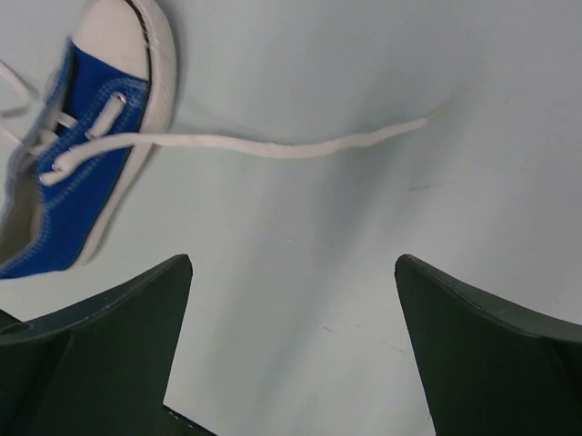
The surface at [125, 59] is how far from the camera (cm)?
roughly 25.4 centimeters
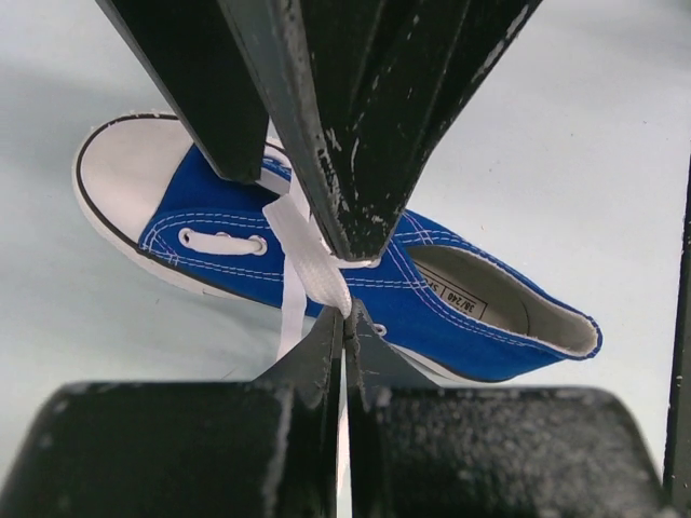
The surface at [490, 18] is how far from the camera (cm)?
roughly 7.5 centimeters
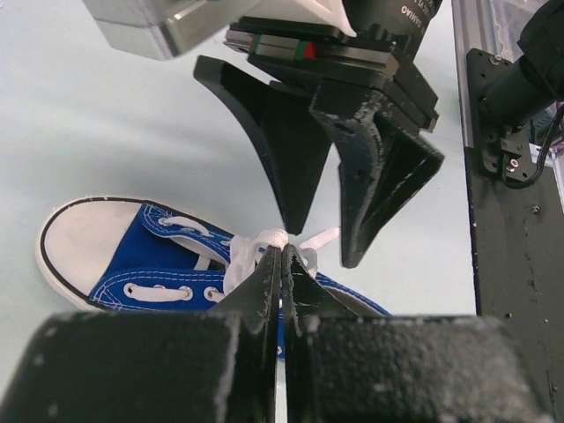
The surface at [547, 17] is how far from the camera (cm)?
roughly 31.6 centimeters
